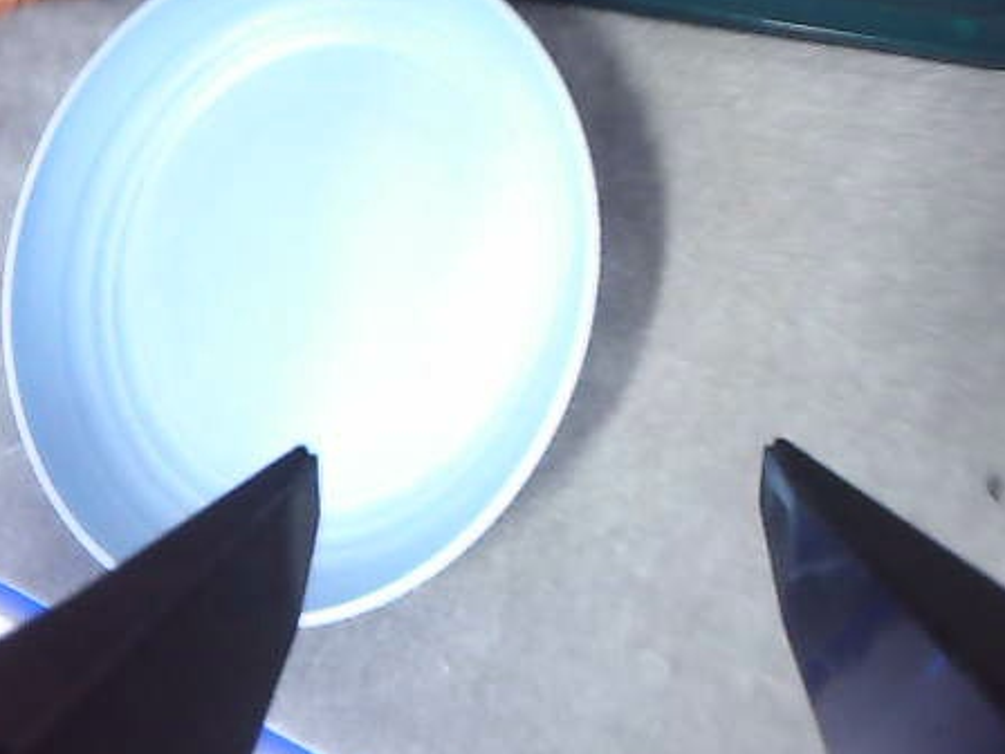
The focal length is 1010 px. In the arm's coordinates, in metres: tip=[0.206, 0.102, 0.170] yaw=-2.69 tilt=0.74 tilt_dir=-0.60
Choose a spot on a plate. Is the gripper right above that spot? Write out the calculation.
Plate: at (306, 259)
Going straight down, the gripper lands at: (777, 491)
Offset right in the image ~ -0.139 m
Offset up in the image ~ 0.069 m
Image right, in the arm's axes = (cos(yaw), sin(yaw)) = (cos(-2.69), sin(-2.69)) = (-0.900, -0.436)
Image up, in the arm's axes = (-sin(yaw), cos(yaw)) = (0.436, -0.900)
Move = offset right * image right + offset up * image up = -0.139 * (-0.900, -0.436) + 0.069 * (0.436, -0.900) = (0.155, -0.001) m
Target = tip + move = (0.206, 0.102) + (0.155, -0.001) = (0.361, 0.101) m
Distance to move = sqrt(0.155**2 + (-0.001)**2) = 0.155 m
Lined up (within 0.02 m)? 0.155 >= 0.02, so no
